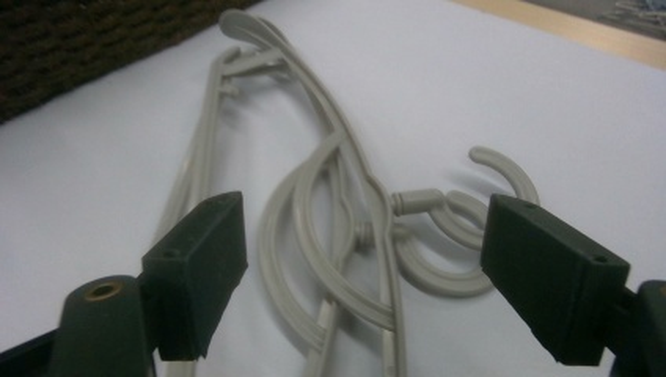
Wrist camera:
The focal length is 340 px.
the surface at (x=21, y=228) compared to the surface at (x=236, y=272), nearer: The surface at (x=236, y=272).
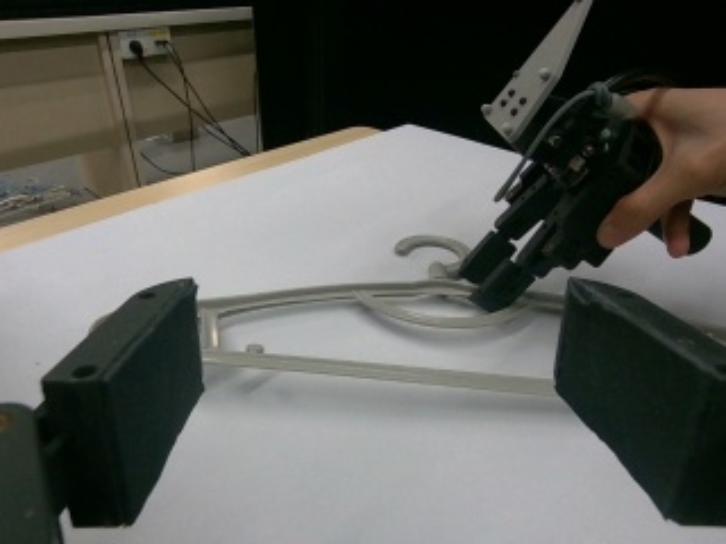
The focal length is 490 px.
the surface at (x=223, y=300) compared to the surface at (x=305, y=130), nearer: The surface at (x=223, y=300).
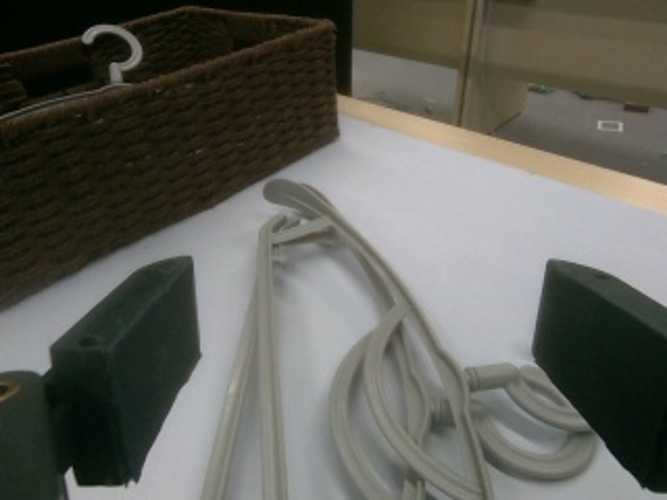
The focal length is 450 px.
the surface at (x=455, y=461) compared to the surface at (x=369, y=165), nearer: The surface at (x=455, y=461).
